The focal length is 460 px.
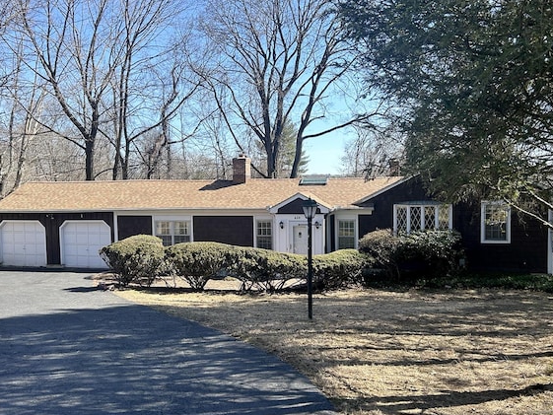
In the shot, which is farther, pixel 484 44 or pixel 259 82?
pixel 259 82

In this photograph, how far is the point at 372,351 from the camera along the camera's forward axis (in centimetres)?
717

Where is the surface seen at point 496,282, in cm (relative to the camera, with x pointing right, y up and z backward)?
(744, -253, -1550)

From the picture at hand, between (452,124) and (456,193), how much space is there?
9.73 feet

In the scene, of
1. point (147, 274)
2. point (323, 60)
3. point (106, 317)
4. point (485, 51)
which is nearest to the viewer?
point (485, 51)

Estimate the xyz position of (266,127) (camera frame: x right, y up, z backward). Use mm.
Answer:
(-647, 5270, -30465)

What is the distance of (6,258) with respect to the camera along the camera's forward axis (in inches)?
831

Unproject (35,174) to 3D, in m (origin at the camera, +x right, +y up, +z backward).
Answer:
(-19.09, 2.58, -36.90)

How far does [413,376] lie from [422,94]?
3.61 m

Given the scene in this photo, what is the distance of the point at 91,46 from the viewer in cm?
2838

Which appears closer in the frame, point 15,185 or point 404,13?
point 404,13

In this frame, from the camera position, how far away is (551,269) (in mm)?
16007

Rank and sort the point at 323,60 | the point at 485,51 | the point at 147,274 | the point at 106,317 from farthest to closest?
1. the point at 323,60
2. the point at 147,274
3. the point at 106,317
4. the point at 485,51

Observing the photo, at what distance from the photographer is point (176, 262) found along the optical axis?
1434cm

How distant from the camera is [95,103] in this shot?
2819 centimetres

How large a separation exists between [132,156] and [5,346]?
93.9ft

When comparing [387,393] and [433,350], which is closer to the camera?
[387,393]

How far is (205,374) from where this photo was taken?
6.12m

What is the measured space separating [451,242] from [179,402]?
1276cm

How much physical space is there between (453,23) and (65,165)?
39234 mm

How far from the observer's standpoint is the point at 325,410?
488 centimetres

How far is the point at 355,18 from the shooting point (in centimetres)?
612

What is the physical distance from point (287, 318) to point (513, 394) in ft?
17.4
